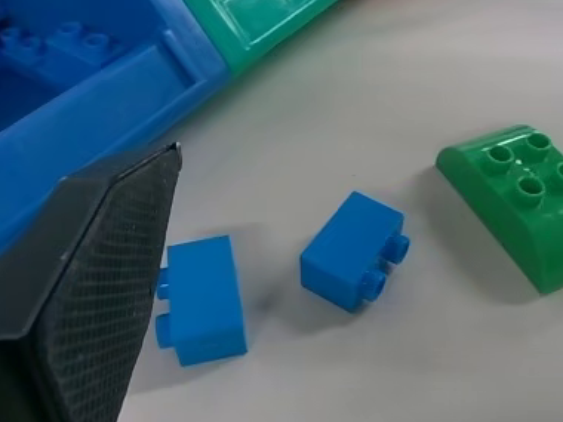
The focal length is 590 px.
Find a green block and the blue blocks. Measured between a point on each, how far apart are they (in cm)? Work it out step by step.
Green block: at (526, 202), depth ≈ 18.6 cm
Blue blocks: at (200, 298), depth ≈ 16.3 cm
Difference in the image plane ≈ 10.1 cm
Depth difference = 18.6 − 16.3 = 2.3 cm
Distance = √(difference in the image plane² + depth difference²) = √(10.1² + 2.3²) = 10.4 cm
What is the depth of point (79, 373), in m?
0.06
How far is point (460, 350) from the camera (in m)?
0.16
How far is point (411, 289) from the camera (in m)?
0.18
